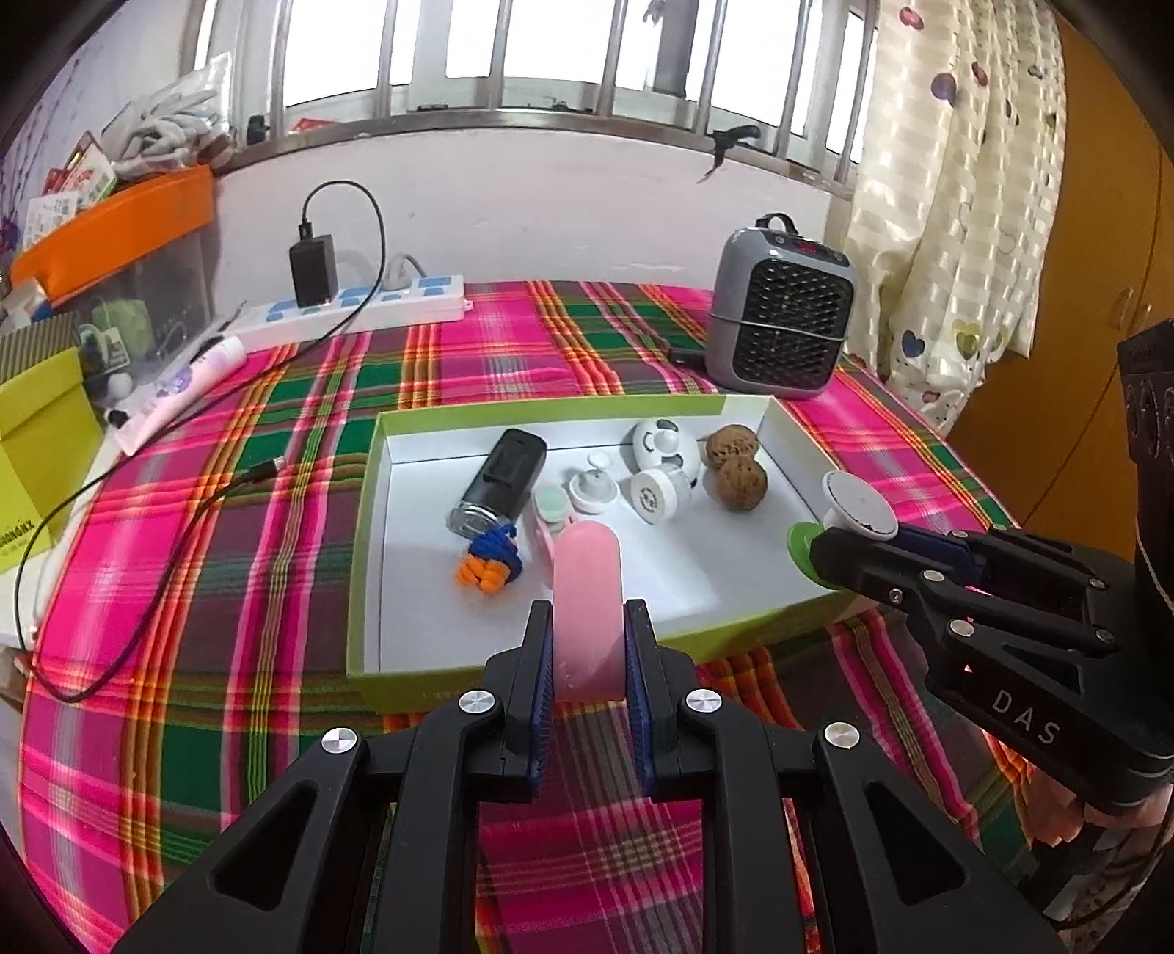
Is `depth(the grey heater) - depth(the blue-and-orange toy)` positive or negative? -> positive
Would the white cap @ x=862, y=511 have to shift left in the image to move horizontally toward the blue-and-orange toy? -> yes
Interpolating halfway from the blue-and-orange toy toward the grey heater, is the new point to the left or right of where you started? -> right
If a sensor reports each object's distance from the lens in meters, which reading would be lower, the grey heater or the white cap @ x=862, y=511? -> the white cap
